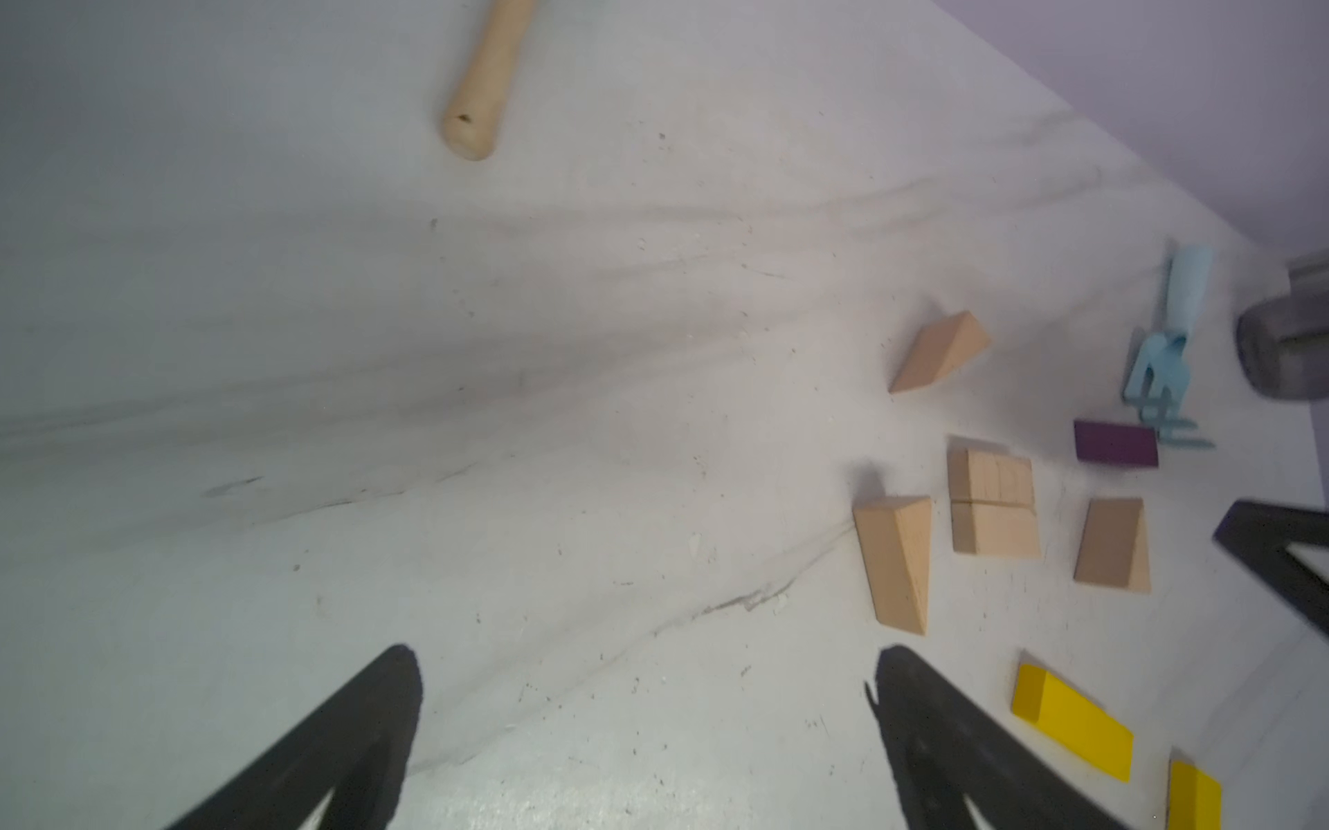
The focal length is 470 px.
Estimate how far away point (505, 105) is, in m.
0.223
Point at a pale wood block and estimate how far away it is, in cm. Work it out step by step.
Pixel: (893, 523)
Edges: (892, 498), (892, 626)
Apparent size = 626 − 498 = 128 px
Real size ≈ 6.4 cm
Distance = focal length × real size / apparent size = 470 × 6.4 / 128 = 23.5 cm
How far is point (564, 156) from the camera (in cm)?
23.1
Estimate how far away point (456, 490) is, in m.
0.189
